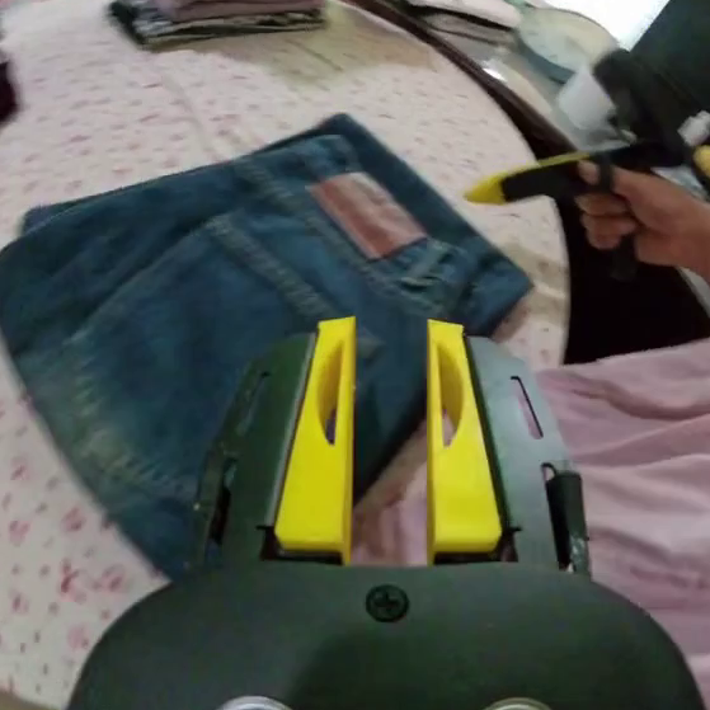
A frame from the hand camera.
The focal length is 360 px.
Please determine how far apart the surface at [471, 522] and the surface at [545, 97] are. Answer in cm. Approximately 93.1 cm.
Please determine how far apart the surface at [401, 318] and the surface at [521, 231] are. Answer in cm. Approximately 25.3 cm.
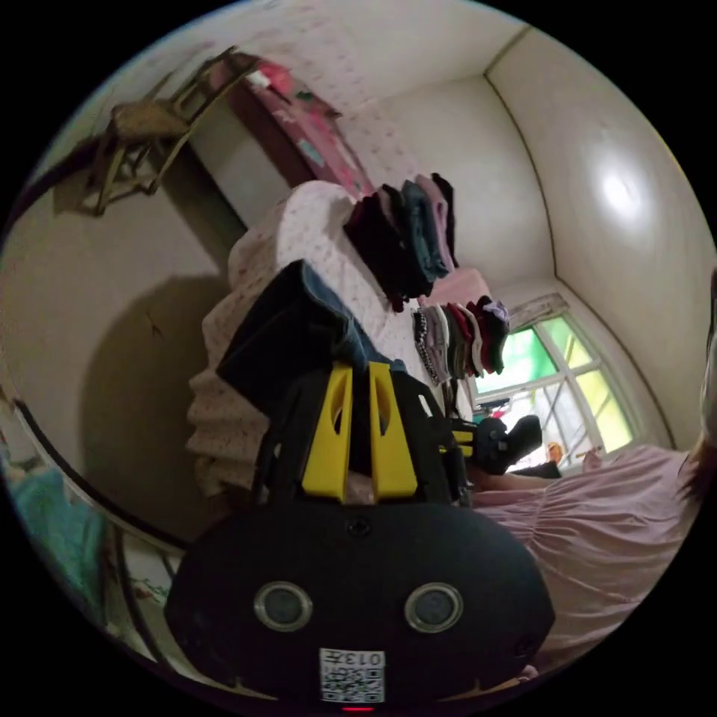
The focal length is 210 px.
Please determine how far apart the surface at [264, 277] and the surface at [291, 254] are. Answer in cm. Approximately 6.0 cm.
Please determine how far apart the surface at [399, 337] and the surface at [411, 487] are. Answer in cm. Approximately 70.7 cm.
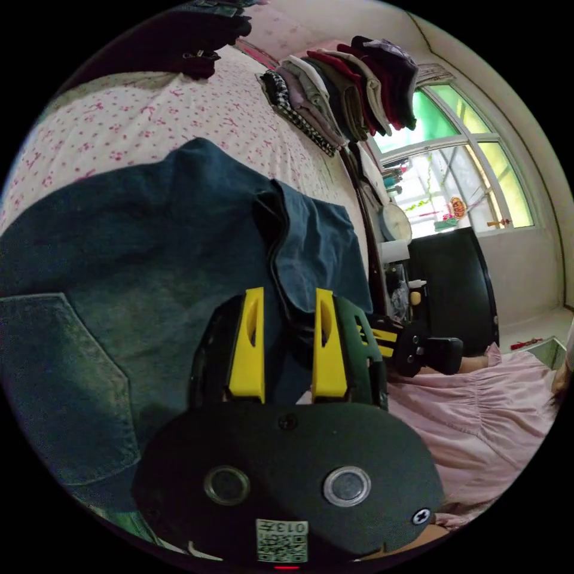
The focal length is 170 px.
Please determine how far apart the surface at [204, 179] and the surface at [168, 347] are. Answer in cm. Approximately 16.0 cm.
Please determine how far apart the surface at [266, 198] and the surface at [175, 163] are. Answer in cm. Approximately 11.9 cm.
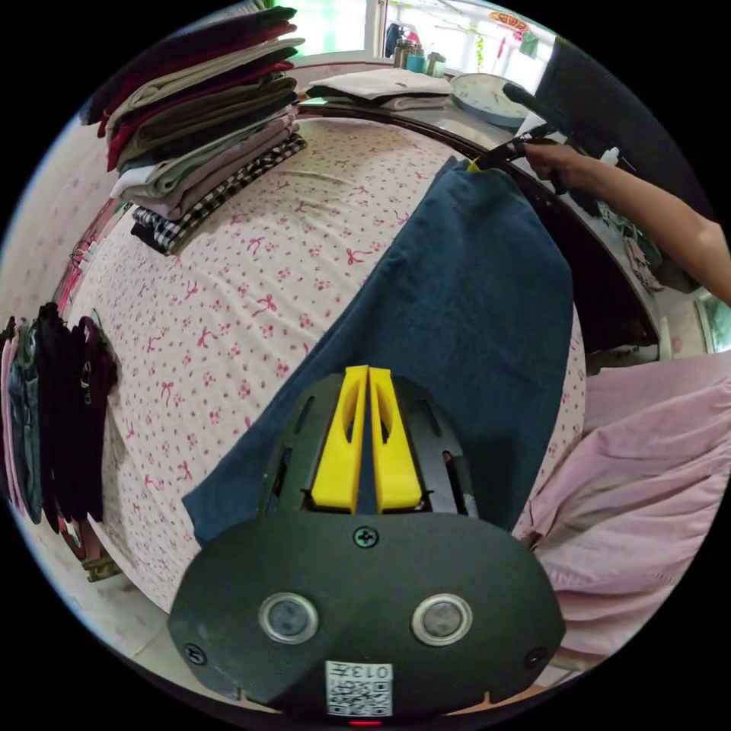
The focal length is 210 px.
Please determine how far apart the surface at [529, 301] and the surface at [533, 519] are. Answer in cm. Approximately 29.6 cm.
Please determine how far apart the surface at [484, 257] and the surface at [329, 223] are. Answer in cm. Approximately 21.9 cm.
